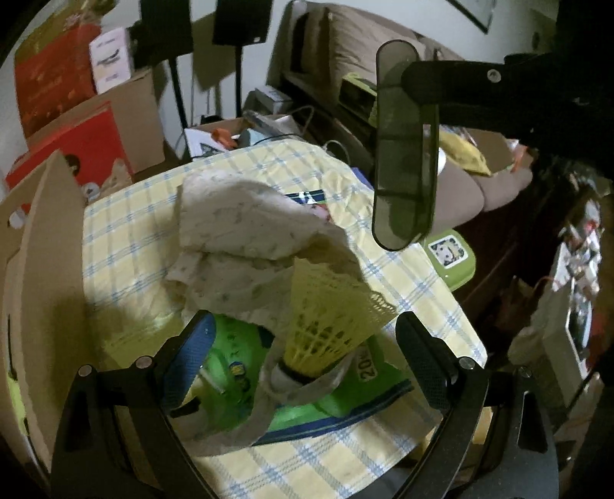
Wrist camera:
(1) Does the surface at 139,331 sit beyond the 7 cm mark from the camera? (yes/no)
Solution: Yes
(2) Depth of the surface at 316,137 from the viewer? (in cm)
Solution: 64.2 cm
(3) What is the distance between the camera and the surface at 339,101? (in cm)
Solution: 49.6 cm
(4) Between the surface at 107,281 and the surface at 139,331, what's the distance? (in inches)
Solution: 2.7 in
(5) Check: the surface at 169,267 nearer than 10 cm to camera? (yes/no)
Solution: No
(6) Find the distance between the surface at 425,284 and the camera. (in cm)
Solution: 21.5 cm
